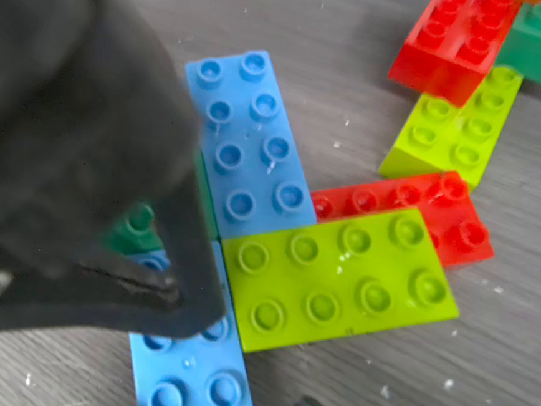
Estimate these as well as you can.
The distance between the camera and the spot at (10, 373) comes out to 0.137 meters.
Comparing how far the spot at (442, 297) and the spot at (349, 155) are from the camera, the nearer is the spot at (442, 297).
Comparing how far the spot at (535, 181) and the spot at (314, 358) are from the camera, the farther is the spot at (535, 181).
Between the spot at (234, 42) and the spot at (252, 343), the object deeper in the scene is the spot at (234, 42).
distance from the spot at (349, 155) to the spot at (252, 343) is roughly 0.109 meters
